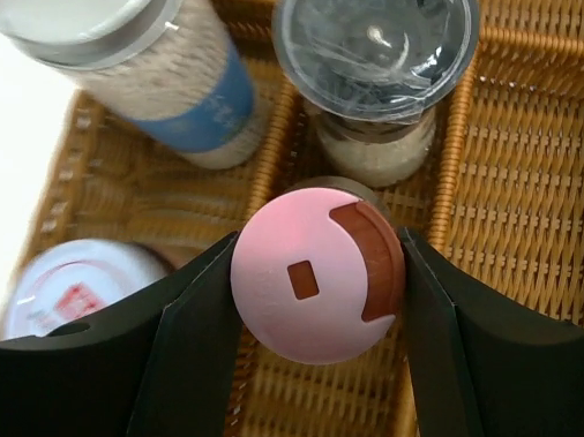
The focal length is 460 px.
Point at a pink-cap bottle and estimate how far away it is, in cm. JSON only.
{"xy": [319, 263], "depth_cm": 11.1}
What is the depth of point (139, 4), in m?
0.127
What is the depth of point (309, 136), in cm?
26.2
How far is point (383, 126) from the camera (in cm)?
14.5
